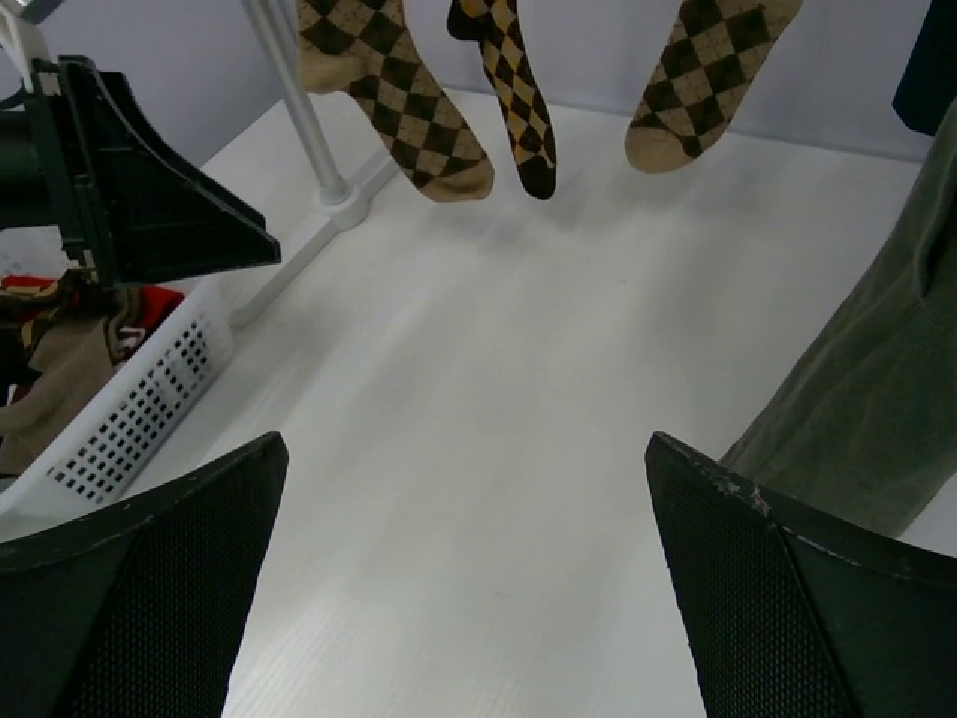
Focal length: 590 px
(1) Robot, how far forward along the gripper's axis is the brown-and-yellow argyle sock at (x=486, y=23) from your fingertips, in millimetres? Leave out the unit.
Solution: 413
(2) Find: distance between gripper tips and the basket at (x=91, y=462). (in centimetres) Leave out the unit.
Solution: 40.4
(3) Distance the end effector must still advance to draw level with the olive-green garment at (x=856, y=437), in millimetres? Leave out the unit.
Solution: 37
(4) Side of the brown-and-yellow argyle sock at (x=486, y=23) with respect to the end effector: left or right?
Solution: right
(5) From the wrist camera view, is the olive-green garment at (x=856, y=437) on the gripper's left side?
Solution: No
